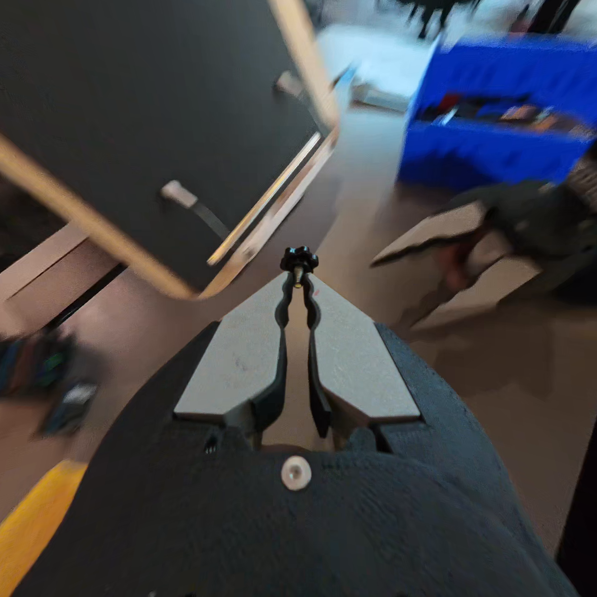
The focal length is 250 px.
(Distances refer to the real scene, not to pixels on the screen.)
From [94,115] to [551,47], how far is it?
1.911 ft

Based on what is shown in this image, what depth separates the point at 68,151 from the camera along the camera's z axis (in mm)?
176

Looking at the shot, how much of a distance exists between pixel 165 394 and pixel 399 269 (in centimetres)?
33.5

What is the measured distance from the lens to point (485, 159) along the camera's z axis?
1.095 ft

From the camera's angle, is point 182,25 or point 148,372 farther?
point 148,372

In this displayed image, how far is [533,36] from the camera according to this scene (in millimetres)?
1498

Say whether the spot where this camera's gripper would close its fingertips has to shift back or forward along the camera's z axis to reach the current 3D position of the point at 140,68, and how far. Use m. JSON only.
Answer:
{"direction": "forward", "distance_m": 0.045}

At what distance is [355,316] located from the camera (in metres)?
0.098

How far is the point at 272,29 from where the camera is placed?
10.59 inches

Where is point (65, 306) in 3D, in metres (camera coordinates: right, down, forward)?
(-0.346, 0.012, 0.372)

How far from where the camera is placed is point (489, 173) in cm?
34.8

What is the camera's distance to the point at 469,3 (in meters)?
1.385

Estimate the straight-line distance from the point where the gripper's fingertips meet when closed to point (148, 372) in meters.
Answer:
0.272

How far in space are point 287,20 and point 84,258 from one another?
0.439m

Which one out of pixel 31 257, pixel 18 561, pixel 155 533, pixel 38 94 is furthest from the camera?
pixel 31 257

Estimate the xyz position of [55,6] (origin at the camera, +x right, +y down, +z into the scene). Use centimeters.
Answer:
(-16.0, -19.2, 16.4)

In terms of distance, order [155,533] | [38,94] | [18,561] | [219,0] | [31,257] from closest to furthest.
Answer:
[155,533], [38,94], [18,561], [219,0], [31,257]

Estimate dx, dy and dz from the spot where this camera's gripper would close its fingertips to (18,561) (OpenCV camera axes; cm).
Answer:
(-20.8, 21.1, 3.4)

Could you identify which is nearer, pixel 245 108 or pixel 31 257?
pixel 245 108

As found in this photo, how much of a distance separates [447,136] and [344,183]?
0.503 ft

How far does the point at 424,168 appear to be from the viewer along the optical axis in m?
0.377

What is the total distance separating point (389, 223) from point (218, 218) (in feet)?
0.838

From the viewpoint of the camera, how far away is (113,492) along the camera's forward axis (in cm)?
5.0

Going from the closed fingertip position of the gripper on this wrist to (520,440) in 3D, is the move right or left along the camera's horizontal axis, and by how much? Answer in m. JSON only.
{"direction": "right", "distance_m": 0.220}

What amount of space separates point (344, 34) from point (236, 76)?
64.4cm

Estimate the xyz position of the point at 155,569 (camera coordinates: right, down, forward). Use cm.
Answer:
(-2.2, 4.2, 3.9)

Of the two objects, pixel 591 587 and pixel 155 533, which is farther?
pixel 591 587
